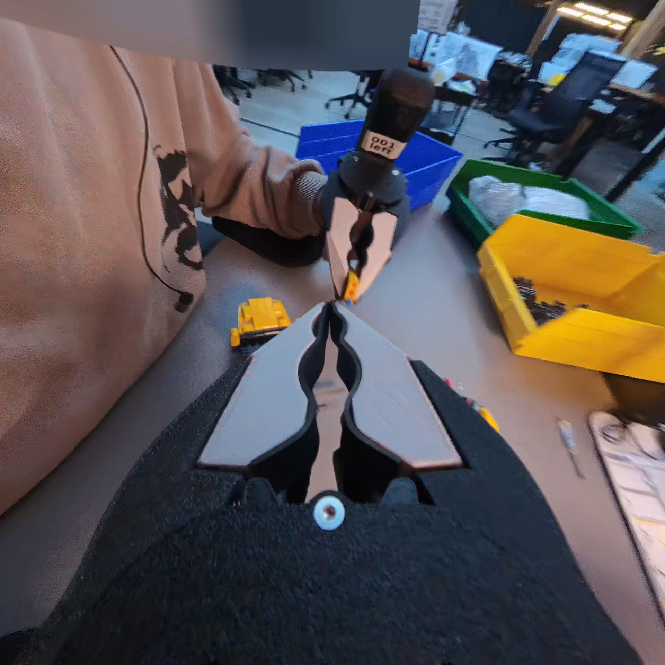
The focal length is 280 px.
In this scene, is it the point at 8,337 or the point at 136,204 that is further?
the point at 136,204

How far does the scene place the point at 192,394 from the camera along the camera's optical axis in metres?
0.259

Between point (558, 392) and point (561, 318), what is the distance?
107 mm

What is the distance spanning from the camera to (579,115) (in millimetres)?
2565

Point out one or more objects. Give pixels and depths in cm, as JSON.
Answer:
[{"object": "printed sheet", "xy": [629, 468], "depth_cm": 29.5}, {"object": "yellow model", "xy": [260, 320], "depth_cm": 28.7}]

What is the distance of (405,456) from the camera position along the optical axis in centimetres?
6.5

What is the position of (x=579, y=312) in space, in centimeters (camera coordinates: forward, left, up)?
(29.6, -26.2, 2.1)

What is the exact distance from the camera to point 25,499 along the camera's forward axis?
0.623 feet

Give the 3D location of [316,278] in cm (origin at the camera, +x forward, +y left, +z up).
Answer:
(40.0, 2.4, 7.7)

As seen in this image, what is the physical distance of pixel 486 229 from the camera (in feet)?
1.641

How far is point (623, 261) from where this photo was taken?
46.9 centimetres

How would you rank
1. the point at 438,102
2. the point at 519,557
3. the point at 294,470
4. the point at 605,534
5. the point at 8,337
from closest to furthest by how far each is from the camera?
the point at 519,557, the point at 294,470, the point at 8,337, the point at 605,534, the point at 438,102

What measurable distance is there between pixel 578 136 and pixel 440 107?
84.08 inches

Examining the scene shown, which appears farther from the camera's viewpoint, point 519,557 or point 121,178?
point 121,178

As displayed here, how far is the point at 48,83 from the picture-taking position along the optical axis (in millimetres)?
155

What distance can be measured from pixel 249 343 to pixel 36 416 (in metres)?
0.152

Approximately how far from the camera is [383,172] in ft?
0.937

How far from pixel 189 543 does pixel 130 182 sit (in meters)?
0.262
